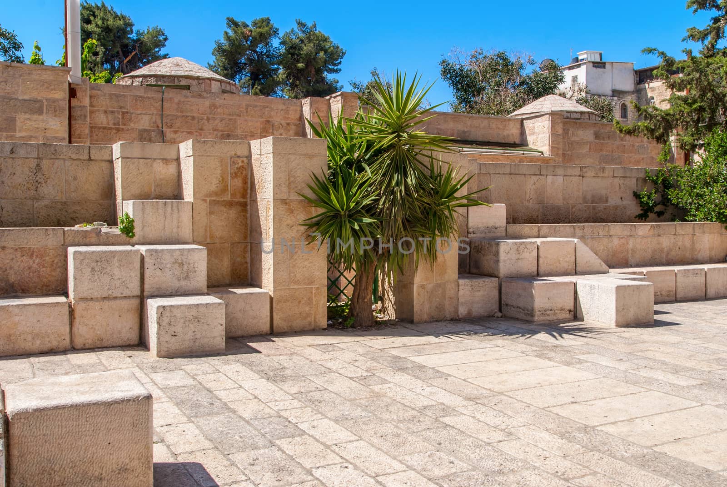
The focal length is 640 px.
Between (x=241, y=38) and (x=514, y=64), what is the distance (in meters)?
15.1

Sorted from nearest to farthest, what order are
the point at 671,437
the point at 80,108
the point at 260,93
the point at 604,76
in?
the point at 671,437 < the point at 80,108 < the point at 260,93 < the point at 604,76

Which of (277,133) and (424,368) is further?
(277,133)

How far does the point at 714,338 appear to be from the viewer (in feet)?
23.6

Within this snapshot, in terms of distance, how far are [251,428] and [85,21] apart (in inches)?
1494

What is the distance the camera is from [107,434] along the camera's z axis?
3.05m

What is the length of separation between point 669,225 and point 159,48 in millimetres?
33825

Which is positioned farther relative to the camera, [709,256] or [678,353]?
[709,256]

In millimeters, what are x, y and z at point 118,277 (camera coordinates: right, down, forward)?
(-2403, 335, 6305)

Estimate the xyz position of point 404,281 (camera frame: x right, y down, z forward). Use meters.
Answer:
(0.52, 0.48, 8.14)

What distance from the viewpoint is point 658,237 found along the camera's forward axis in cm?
1067

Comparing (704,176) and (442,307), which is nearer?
(442,307)

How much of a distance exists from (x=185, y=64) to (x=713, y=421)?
49.6 feet

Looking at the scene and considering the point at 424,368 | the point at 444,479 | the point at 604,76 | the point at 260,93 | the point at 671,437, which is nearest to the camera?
the point at 444,479

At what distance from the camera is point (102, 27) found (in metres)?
35.2

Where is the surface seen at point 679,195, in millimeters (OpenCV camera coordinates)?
(5692, -867, 11562)

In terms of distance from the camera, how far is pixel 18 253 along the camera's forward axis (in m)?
6.50

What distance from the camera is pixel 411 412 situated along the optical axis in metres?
4.56

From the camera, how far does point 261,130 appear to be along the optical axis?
42.1 ft

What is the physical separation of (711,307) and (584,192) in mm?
2869

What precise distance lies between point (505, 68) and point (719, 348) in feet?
82.5

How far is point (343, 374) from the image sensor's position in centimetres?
555

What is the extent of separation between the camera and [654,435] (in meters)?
4.14
